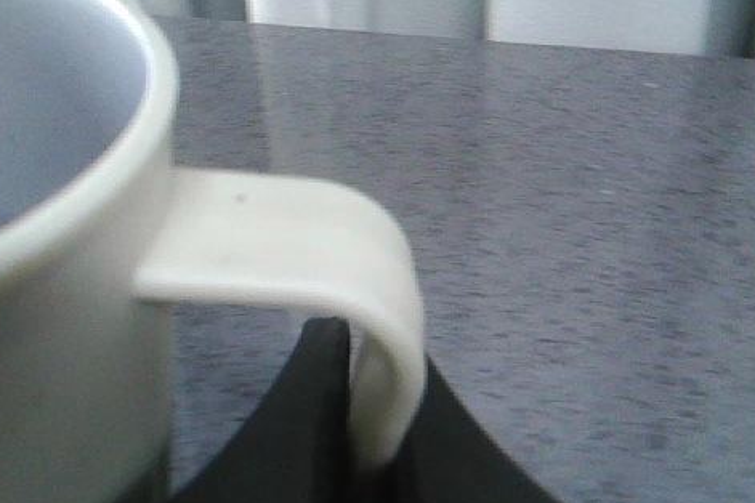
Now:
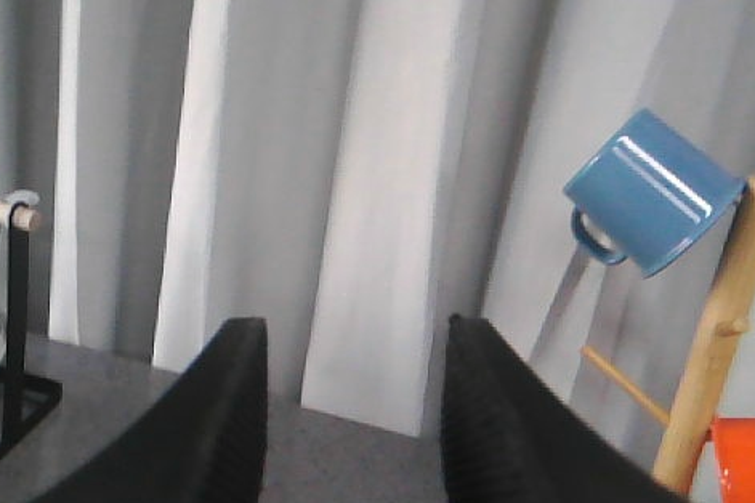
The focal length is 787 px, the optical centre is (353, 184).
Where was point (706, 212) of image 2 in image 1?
out of view
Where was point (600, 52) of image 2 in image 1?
out of view
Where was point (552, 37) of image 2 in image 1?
out of view
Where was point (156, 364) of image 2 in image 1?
[260, 25]
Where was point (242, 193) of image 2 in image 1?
out of view
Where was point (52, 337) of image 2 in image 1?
hidden
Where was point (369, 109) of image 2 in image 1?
out of view
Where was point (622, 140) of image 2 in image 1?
out of view
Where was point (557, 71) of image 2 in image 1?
out of view
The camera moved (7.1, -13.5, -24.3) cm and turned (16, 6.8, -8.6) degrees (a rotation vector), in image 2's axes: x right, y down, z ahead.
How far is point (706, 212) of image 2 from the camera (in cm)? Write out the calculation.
Same point in image 1: out of view, so can't triangulate
Estimated depth ≈ 40.6 cm
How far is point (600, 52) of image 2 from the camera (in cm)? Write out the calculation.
Same point in image 1: out of view, so can't triangulate
Estimated depth ≈ 53.6 cm
